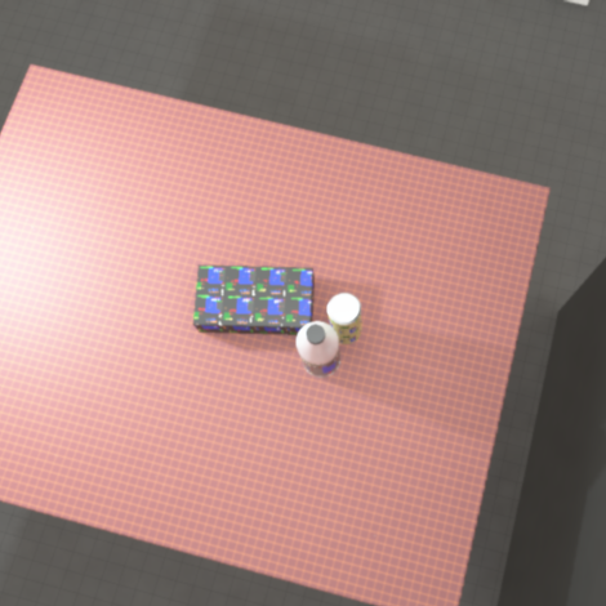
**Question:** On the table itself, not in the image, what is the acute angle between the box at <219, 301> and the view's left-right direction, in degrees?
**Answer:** roughly 3 degrees

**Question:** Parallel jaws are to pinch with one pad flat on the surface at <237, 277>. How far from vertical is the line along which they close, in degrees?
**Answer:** roughly 0 degrees

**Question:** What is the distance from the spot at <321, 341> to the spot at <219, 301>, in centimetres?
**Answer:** roughly 23.7 cm

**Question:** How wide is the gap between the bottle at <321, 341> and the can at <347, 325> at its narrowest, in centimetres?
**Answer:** roughly 0.8 cm

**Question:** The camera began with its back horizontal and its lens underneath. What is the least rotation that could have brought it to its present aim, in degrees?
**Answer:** roughly 18 degrees

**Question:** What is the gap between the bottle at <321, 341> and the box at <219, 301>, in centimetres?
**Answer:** roughly 1.3 cm

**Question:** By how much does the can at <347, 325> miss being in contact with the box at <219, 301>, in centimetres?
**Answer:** roughly 3.4 cm

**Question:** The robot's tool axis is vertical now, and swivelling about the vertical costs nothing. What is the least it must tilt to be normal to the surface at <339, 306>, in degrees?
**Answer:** roughly 1 degree

